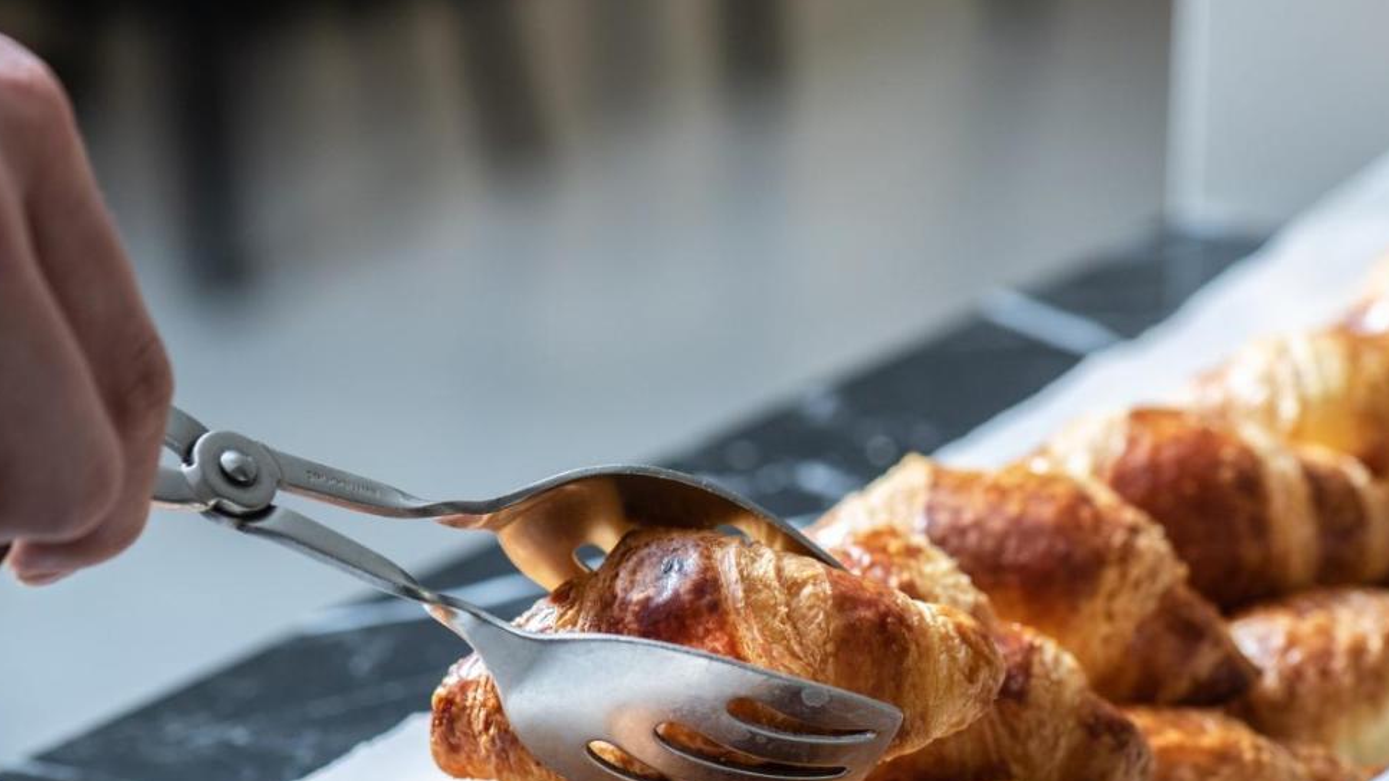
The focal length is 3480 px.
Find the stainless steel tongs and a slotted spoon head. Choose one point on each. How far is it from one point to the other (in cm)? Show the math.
Stainless steel tongs: at (580, 668), depth ≈ 66.3 cm
Slotted spoon head: at (686, 727), depth ≈ 66.5 cm
Difference in the image plane ≈ 2.3 cm
Depth difference = 66.5 − 66.3 = 0.2 cm
Distance = √(difference in the image plane² + depth difference²) = √(2.3² + 0.2²) = 2.3 cm
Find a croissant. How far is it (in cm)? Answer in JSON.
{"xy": [745, 630], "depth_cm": 67.8}
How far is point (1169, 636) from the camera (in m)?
0.802
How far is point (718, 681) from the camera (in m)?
0.659
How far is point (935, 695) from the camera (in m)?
0.688
